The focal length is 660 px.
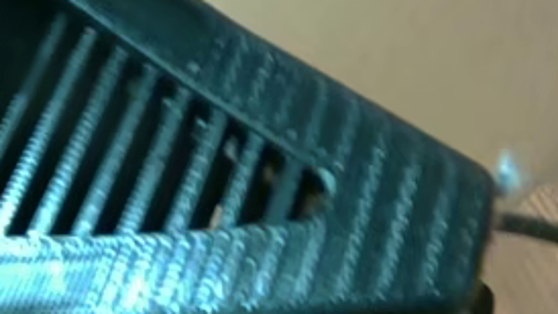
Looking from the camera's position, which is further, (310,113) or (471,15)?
(471,15)

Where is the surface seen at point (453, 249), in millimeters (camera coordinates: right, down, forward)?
(16, 9, 63)

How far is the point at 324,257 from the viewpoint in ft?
0.206

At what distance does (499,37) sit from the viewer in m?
0.782

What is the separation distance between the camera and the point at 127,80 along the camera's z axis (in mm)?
76

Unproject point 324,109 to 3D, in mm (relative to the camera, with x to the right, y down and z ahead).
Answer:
(4, -5, 70)

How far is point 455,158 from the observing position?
2.66 inches

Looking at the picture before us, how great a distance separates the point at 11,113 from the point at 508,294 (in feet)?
2.358

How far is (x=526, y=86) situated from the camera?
0.801m

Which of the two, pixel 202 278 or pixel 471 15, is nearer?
pixel 202 278

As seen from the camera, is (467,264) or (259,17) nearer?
(467,264)

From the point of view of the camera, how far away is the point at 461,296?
62mm

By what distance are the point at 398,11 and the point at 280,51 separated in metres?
0.723

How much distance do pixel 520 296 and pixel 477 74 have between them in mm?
256

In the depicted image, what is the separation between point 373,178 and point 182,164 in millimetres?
21

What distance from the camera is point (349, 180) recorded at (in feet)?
0.218

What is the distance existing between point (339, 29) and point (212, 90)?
719mm

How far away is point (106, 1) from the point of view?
75 millimetres

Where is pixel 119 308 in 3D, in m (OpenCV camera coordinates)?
(-0.015, 0.014, 0.061)

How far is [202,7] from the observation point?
0.076 metres
